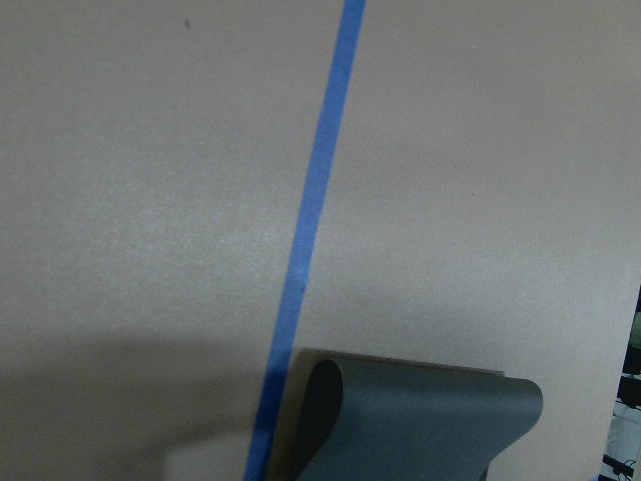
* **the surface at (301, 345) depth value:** 186 millimeters.
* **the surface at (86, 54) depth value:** 123 millimeters.
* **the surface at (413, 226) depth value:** 225 millimeters.
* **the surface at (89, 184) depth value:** 127 millimeters.
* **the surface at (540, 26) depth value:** 283 millimeters.
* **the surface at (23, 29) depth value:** 113 millimeters.
